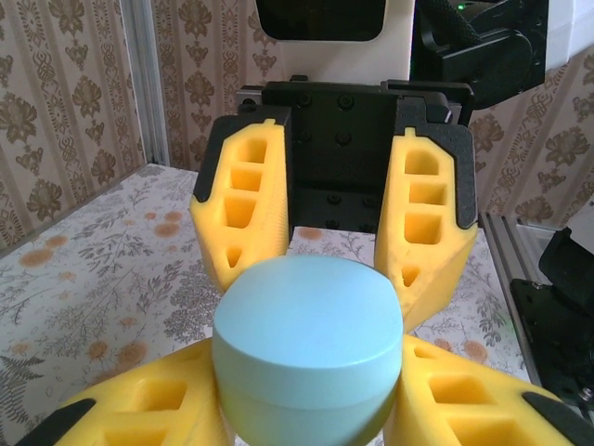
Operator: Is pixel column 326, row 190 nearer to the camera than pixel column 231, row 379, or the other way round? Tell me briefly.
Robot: Pixel column 231, row 379 is the nearer one.
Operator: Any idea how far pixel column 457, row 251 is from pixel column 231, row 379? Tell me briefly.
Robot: ~67 mm
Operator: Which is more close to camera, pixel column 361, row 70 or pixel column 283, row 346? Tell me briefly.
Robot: I'd say pixel column 283, row 346.
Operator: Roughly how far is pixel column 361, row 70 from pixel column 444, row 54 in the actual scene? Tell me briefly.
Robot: I get 76 mm.
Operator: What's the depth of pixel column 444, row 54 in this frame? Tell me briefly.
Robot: It's about 190 mm away.
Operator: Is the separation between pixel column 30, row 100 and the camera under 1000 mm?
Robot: Yes
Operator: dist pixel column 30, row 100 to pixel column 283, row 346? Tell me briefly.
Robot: About 661 mm apart.
